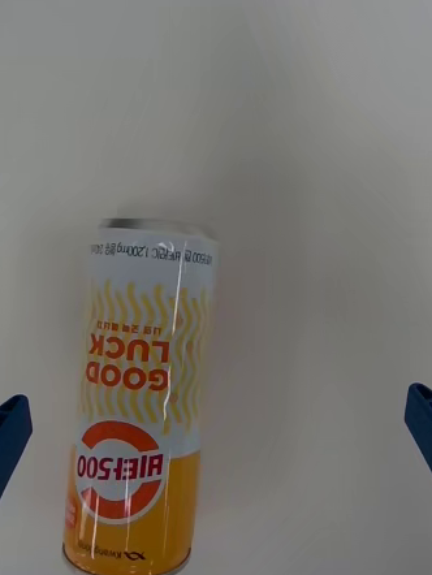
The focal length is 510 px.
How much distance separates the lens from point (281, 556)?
23.4 centimetres

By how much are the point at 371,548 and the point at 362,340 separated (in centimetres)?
9.1

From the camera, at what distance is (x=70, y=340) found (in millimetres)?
246

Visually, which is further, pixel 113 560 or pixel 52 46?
pixel 52 46

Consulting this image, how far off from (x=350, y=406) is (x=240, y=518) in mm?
71

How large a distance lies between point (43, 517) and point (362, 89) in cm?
25.1

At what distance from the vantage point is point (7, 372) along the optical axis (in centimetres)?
24.9

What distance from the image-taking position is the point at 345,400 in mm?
232

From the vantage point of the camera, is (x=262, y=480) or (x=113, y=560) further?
(x=262, y=480)

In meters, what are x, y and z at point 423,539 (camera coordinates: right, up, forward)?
(0.091, -0.110, 0.227)

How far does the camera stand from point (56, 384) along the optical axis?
247mm

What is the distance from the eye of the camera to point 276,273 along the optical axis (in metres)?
0.24

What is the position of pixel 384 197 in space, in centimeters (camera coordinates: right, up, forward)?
(7.7, 4.2, 23.2)

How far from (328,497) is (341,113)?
0.574 ft

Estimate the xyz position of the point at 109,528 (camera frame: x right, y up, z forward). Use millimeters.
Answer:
(-39, -88, 190)

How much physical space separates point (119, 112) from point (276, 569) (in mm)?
225

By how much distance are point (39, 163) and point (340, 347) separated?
0.17 metres

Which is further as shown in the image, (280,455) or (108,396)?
(280,455)

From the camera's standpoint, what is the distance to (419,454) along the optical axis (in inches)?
9.00

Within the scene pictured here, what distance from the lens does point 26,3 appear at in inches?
9.95

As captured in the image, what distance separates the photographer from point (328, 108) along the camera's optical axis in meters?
0.23
